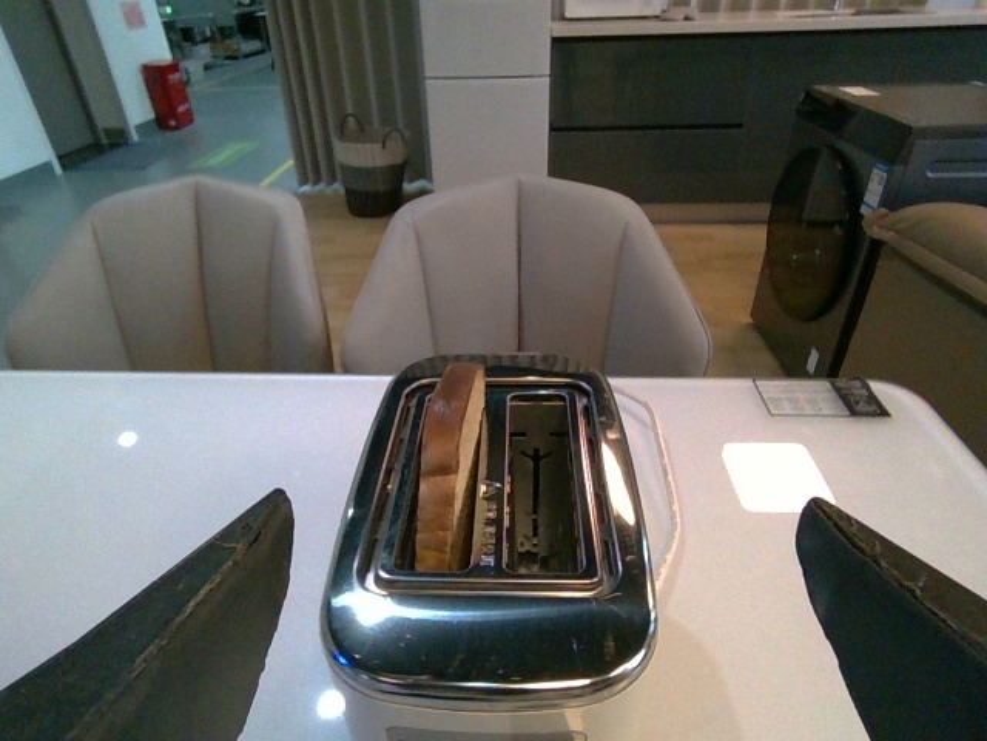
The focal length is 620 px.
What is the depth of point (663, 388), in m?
0.761
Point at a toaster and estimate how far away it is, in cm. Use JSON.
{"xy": [498, 649], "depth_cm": 25.2}
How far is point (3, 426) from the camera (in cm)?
71.6
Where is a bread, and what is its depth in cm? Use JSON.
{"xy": [454, 416], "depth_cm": 31.1}
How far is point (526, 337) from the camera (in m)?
0.934
